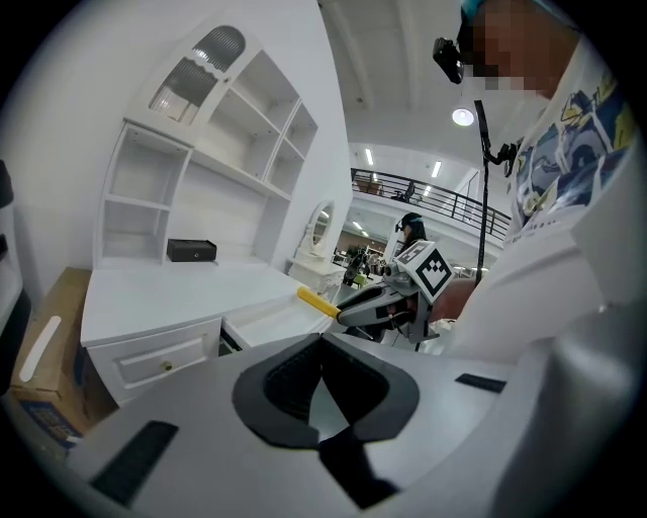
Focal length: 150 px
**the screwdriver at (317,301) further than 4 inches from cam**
yes

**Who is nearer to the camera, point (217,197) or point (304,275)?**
point (217,197)

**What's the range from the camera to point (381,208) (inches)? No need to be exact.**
approximately 144 inches

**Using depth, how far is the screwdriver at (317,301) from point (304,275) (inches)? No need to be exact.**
approximately 52 inches

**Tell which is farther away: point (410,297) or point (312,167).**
point (312,167)

